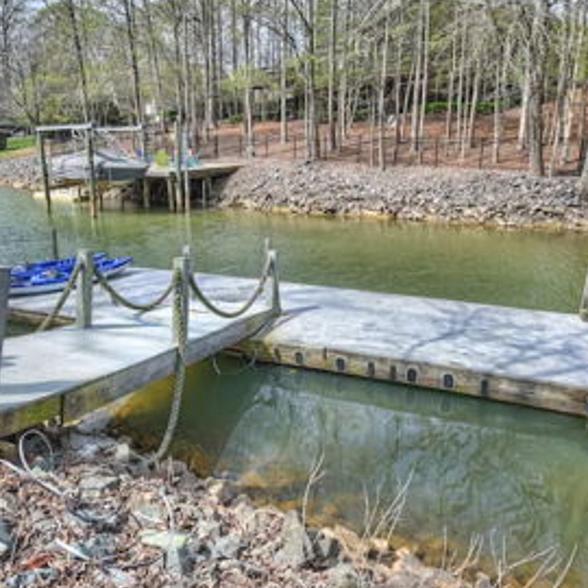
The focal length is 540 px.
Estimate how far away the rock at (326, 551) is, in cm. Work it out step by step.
Opposite edges: (324, 532), (324, 566)
Real size ≈ 20.7 cm
Size in the image = 566 - 532 = 34 px
Distance from the camera = focal length * real size / size in the image = 540 * 20.7 / 34 = 328.8 cm
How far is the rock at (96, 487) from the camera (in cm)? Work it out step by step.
Opposite edges: (77, 487), (119, 483)
Real size ≈ 29.5 cm
Size in the image = sqrt((119 - 77)^2 + (487 - 483)^2) = 42 px
Distance from the camera = focal length * real size / size in the image = 540 * 29.5 / 42 = 379.3 cm
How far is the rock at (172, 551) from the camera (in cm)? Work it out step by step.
Opposite edges: (141, 540), (192, 540)
Real size ≈ 27.8 cm
Size in the image = 192 - 141 = 51 px
Distance from the camera = focal length * real size / size in the image = 540 * 27.8 / 51 = 294.4 cm
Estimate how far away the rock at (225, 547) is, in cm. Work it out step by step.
Opposite edges: (211, 545), (244, 545)
Real size ≈ 19.5 cm
Size in the image = 244 - 211 = 33 px
Distance from the camera = focal length * real size / size in the image = 540 * 19.5 / 33 = 319.1 cm
